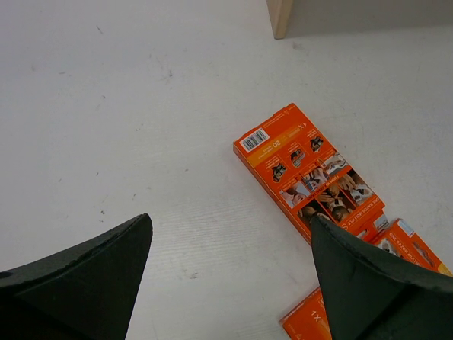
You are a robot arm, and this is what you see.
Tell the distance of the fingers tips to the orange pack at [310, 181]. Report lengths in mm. 228 mm
